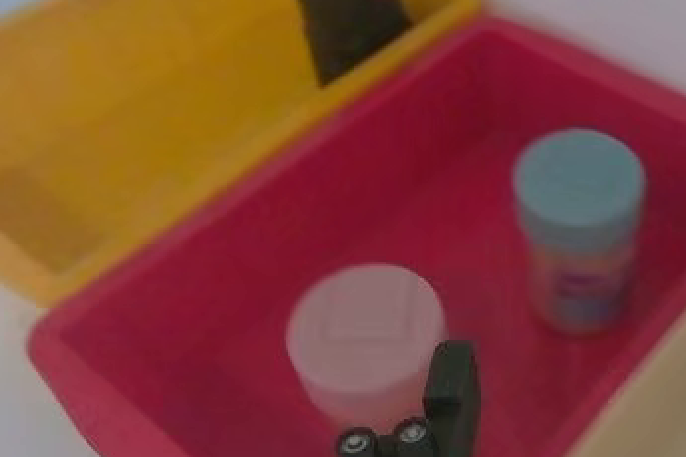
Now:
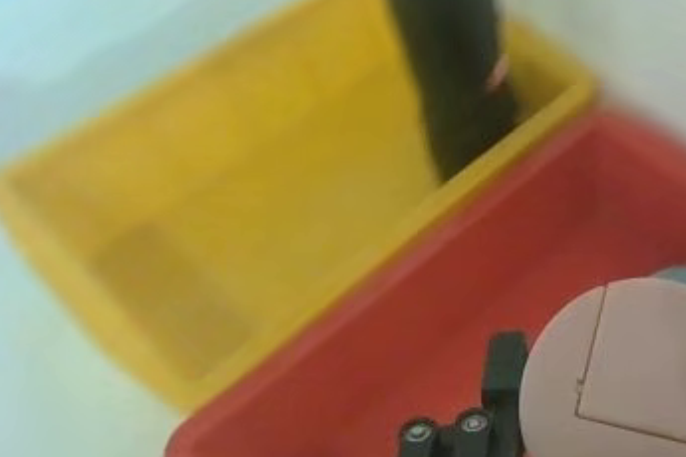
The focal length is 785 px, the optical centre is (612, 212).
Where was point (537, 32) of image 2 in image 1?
out of view
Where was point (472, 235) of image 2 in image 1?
[361, 130]
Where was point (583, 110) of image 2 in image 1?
[471, 15]
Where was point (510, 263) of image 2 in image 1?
[404, 171]
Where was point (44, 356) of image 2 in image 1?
out of view
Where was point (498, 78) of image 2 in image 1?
out of view
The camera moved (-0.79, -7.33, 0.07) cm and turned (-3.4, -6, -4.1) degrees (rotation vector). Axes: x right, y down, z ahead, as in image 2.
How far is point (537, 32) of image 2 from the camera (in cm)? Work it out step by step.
In image 1: out of view, so can't triangulate
Estimated depth ≈ 41.9 cm
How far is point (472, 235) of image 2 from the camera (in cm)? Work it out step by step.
In image 1: (361, 130)
Lens distortion: small
Corrected for the turn = (361, 130) rotated by (3.4, 6, 4.1) degrees = (455, 71)
Parallax in y = 71 − 235 = -164 px
Pixels from centre = 71 − 212 = -141 px
Depth = (focal length × move down − pixels from centre × move ahead) ÷ parallax = (785 × (-7.33) − (-141) × 0.07) ÷ (-164) = (-5754.05 − (-9.87)) ÷ (-164) = -5744.18 ÷ (-164) = 35.0 cm
